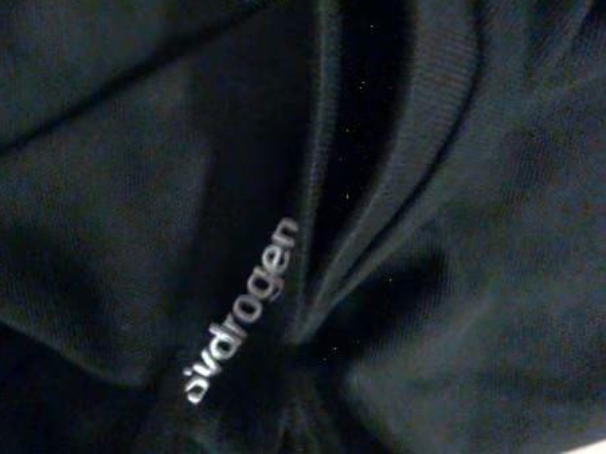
the garment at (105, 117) sideways correction (cm; count right as positive):
-3.5
tool-frame up/down offset to the garment (cm; positive means down):
-4.4
the garment distance from viewpoint (cm):
11.4
